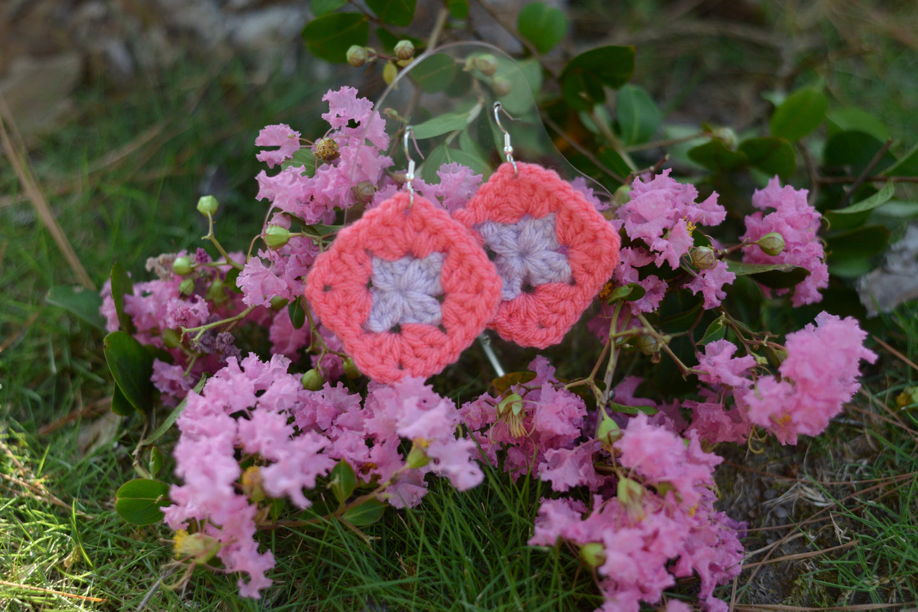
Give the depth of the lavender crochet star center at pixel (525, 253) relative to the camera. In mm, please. Looks like 234 mm.
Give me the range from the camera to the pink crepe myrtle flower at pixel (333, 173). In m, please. Its depth is about 0.237 m.
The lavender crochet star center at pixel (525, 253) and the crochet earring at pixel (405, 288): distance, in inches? 1.4 in or so.
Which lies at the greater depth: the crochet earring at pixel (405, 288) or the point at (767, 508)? The point at (767, 508) is further away.
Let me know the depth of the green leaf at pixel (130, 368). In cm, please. Roughly 26.0 cm.
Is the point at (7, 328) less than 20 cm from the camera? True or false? false
